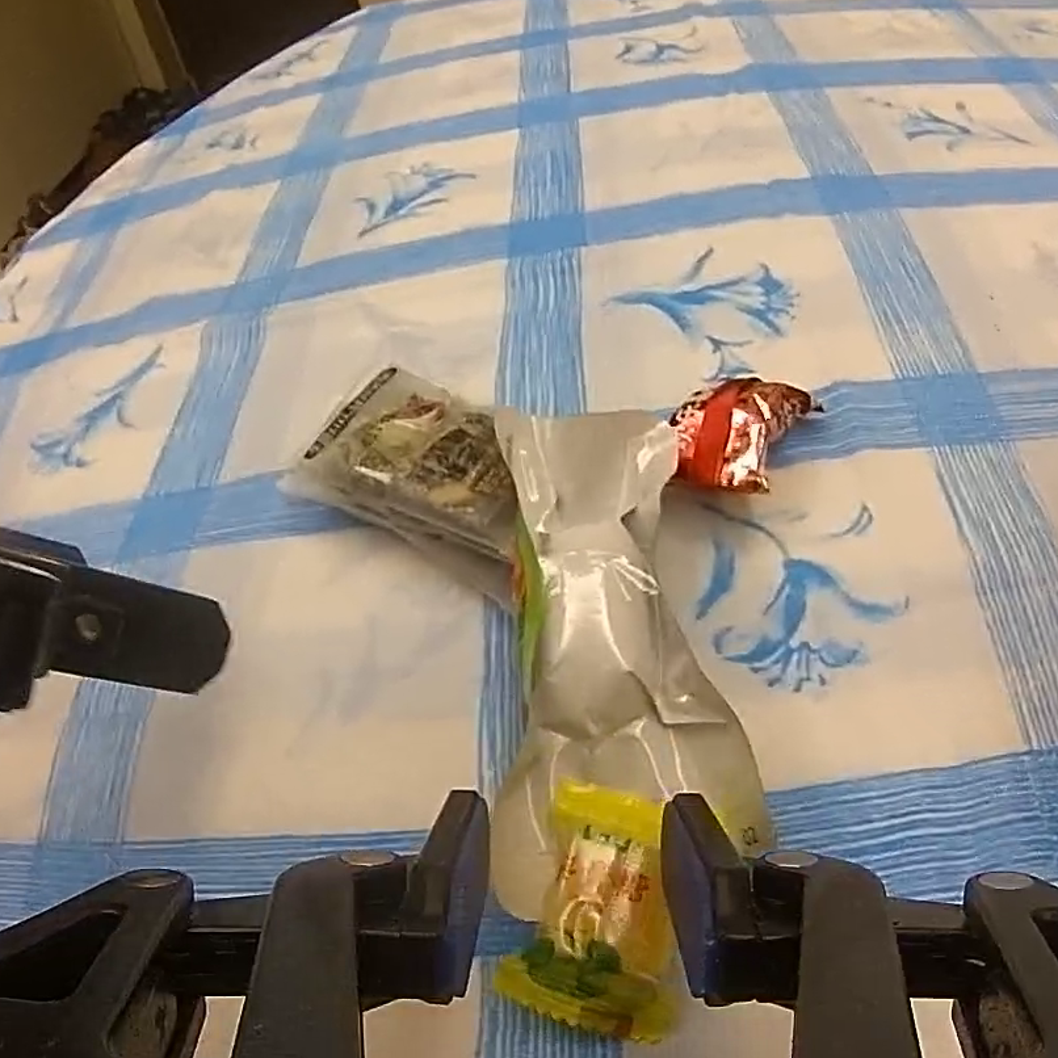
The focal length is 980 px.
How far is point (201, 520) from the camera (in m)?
0.27
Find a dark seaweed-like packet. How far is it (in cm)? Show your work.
Location: (420, 462)
Endpoints: (399, 534), (467, 402)
Span in the image = √((467 - 399)² + (534 - 402)²) = 148 px
True span ≈ 3.9 cm
Depth = focal length × true span / span in the image = 980 × 3.9 / 148 = 25.8 cm
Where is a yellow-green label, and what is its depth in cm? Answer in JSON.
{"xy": [608, 932], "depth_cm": 13.1}
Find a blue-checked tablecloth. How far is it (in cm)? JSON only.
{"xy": [972, 305], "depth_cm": 27.3}
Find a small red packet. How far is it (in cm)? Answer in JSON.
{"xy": [729, 436], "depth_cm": 22.9}
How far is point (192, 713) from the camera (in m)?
0.23
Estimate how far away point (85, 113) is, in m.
2.41
